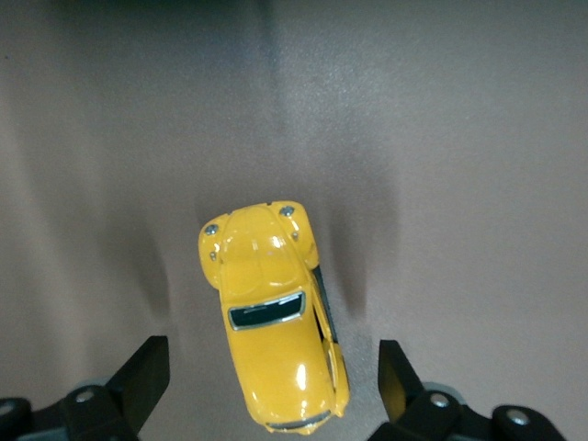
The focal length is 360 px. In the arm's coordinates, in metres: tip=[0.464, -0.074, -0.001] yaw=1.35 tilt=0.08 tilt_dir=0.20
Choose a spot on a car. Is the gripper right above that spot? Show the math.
Car: pixel (275, 317)
Going straight down, the gripper lands at: (274, 359)
Offset right in the image ≈ 0.002 m
Offset up in the image ≈ 0.032 m
Image right, in the arm's axes = (cos(yaw), sin(yaw)) = (cos(1.35), sin(1.35)) = (0.219, 0.976)
Image up, in the arm's axes = (-sin(yaw), cos(yaw)) = (-0.976, 0.219)
Move = offset right · image right + offset up · image up = 0.002 · (0.219, 0.976) + 0.032 · (-0.976, 0.219) = (-0.031, 0.009) m
Goal = tip + move = (0.464, -0.074) + (-0.031, 0.009) = (0.433, -0.065) m
Distance to move = √((-0.031)² + 0.009²) = 0.032 m
Lined up (within 0.02 m)? 0.032 ≥ 0.02, so no
